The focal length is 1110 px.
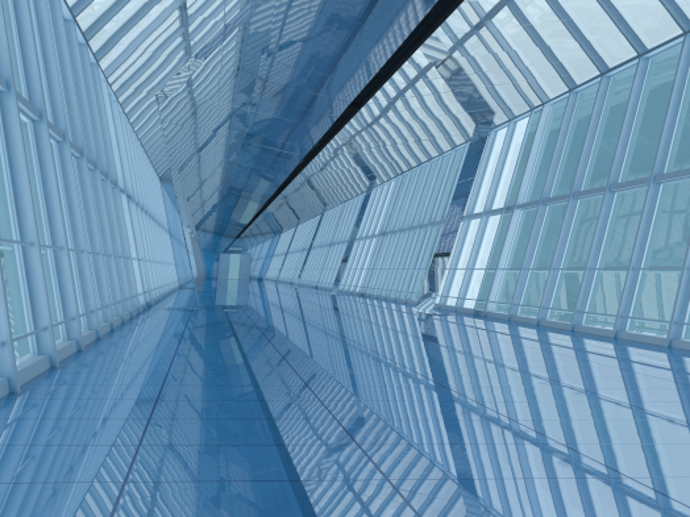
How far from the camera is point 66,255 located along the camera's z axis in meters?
11.9

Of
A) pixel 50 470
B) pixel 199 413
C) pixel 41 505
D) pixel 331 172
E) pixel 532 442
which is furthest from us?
pixel 331 172

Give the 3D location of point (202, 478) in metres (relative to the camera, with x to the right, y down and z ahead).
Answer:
(-0.54, 0.80, 4.93)

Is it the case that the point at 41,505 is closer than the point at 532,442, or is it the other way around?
the point at 41,505

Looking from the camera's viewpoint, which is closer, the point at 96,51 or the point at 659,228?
the point at 96,51

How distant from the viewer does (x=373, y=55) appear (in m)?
15.3

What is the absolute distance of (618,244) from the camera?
3466 centimetres

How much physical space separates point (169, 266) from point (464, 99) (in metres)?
7.19

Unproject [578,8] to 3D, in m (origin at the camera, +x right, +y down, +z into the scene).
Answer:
(2.80, -2.88, 13.18)

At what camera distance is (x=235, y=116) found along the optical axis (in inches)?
977

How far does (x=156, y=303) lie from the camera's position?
24.4 m

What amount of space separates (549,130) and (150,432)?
36.4 meters

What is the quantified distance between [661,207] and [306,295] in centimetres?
1366

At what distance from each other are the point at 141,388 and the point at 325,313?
15507 mm

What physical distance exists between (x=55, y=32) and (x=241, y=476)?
39.7 ft

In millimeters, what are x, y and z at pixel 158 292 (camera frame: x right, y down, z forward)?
(-3727, 562, 24382)

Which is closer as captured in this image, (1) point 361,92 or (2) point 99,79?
(1) point 361,92

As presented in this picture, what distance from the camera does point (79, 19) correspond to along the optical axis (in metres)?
17.7

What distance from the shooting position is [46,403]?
741 centimetres

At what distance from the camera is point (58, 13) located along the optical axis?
15825 mm

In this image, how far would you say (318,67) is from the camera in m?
17.1

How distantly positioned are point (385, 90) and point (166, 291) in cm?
817

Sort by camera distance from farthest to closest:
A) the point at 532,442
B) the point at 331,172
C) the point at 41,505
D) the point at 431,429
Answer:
the point at 331,172
the point at 431,429
the point at 532,442
the point at 41,505
